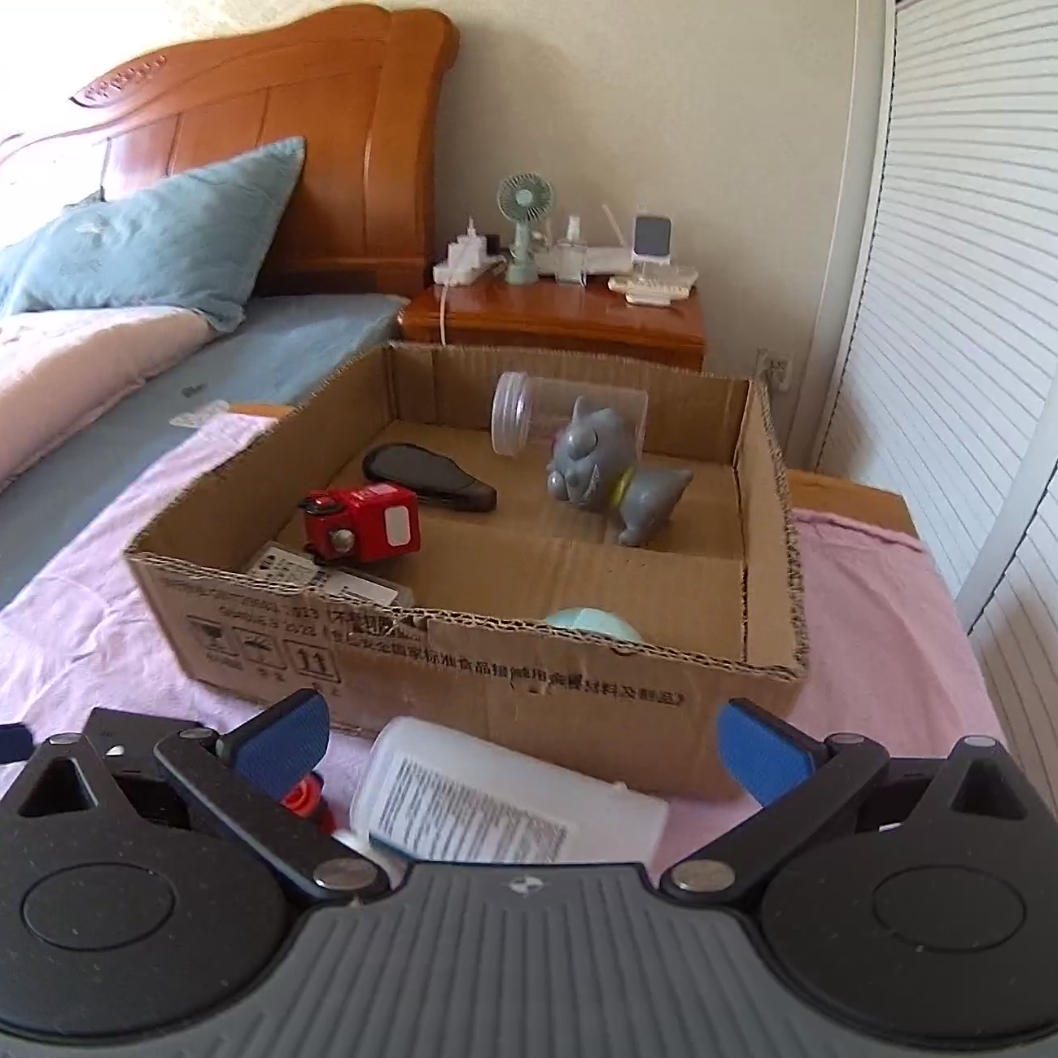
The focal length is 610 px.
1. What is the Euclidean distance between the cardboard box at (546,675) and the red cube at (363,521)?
124 millimetres or so.
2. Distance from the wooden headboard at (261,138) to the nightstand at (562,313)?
I get 754 millimetres.
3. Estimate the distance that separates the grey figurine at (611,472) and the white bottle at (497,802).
My estimate is 186 millimetres.
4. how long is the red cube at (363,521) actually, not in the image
About 53 millimetres, I think.
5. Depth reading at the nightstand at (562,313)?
872 millimetres or so.
